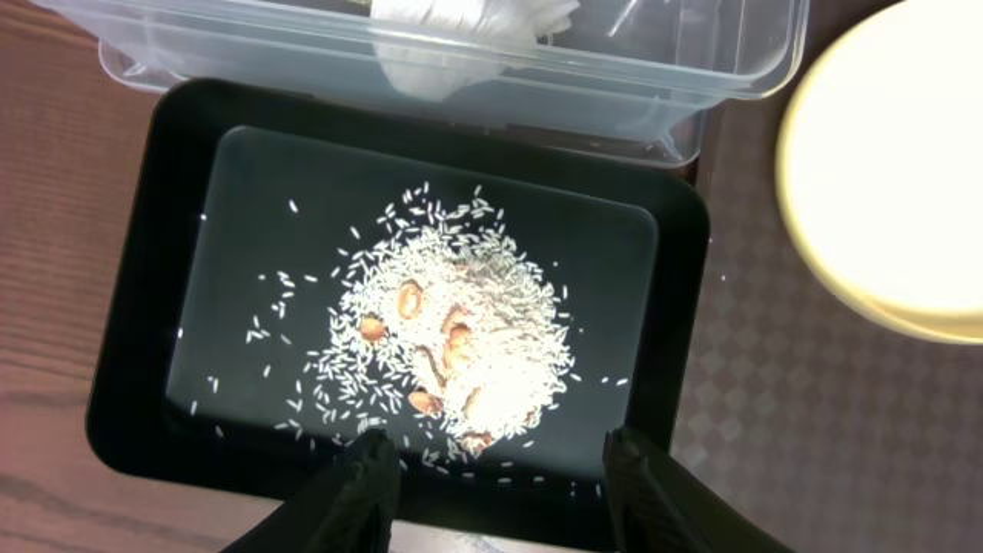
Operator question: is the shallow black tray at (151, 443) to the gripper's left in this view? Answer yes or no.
Yes
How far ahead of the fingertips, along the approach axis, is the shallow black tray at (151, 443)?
11.5 cm along the approach axis.
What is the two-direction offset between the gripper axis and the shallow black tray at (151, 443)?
Move 17.2 cm left and 11.2 cm down.
